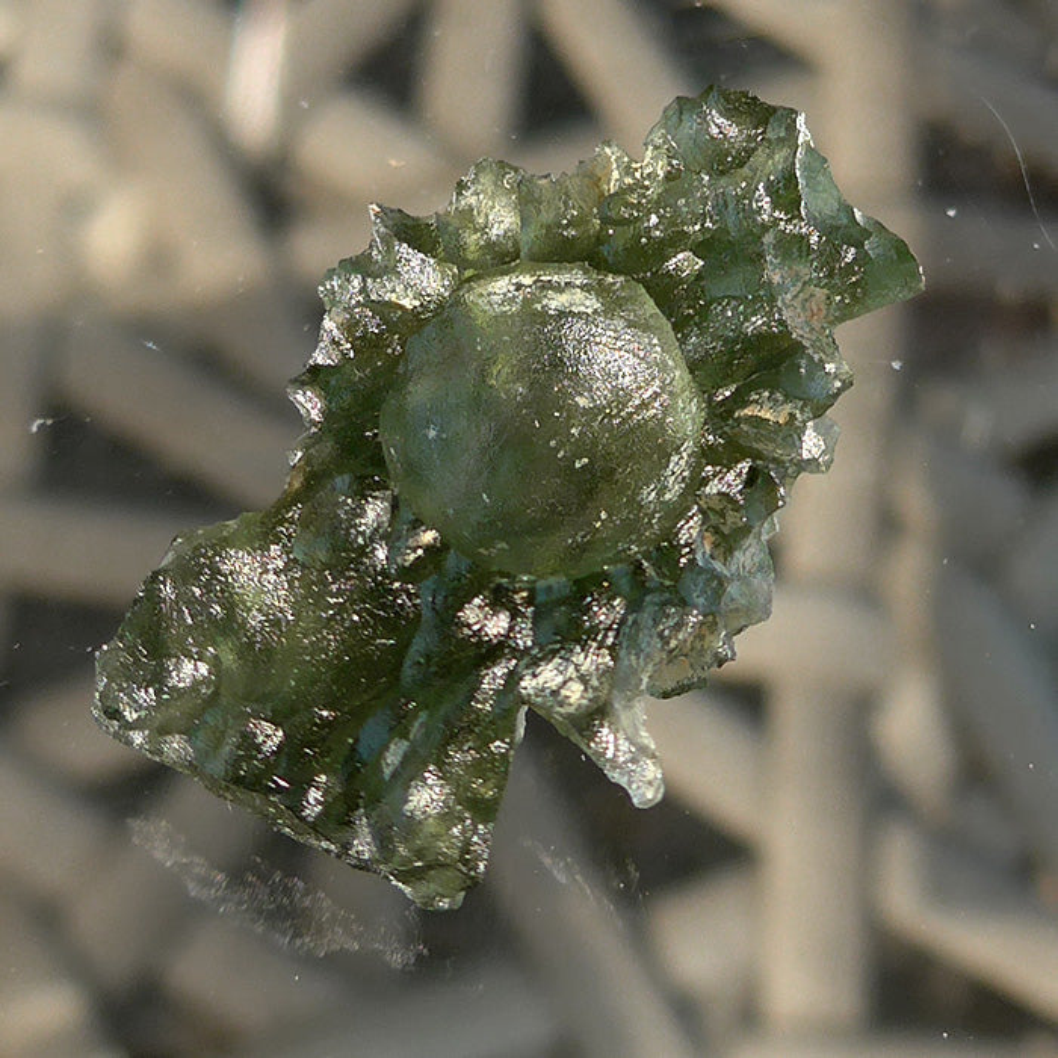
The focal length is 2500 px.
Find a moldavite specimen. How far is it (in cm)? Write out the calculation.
Position in the image: (513, 493)
Opposite edges: (235, 795), (815, 154)
Size in the image = sqrt((815 - 235)^2 + (795 - 154)^2) = 864 px
True size: about 2.6 cm
Distance = focal length * true size / size in the image = 2500 * 2.6 / 864 = 7.5 cm
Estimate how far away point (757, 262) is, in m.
0.07
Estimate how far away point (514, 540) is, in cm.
7.3
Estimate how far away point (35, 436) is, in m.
0.08
